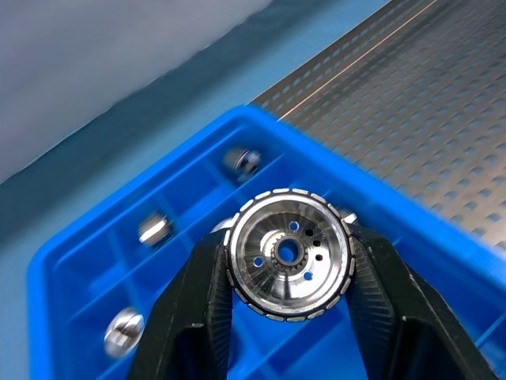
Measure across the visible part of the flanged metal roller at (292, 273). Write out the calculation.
Physical size ≈ 3.8 cm
Edges: (276, 189), (301, 320)
Apparent size = √((301 − 276)² + (320 − 189)²) = 133 px
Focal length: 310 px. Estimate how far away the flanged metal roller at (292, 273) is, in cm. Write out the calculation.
Depth = focal length × physical size ÷ apparent size = 310 × 3.8 ÷ 133 = 8.9 cm
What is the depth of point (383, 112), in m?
0.36
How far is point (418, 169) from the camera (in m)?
0.30
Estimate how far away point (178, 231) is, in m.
0.28
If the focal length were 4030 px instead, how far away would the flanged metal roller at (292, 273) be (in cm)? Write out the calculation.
Depth = focal length × physical size ÷ apparent size = 4030 × 3.8 ÷ 133 = 115.1 cm
